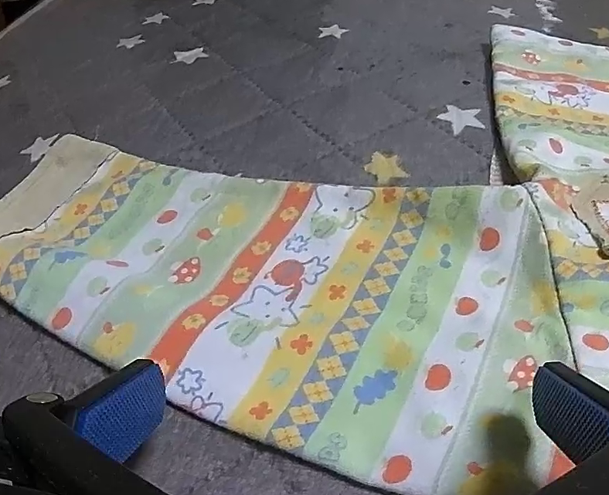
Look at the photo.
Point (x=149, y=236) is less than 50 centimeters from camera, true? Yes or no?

yes

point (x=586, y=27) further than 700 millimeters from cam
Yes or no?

no

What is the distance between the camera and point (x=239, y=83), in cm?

32.1 centimeters

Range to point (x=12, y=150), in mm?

294 millimeters

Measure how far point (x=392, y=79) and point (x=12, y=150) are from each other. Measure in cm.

21.8 centimeters

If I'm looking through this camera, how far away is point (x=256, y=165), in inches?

10.2 inches

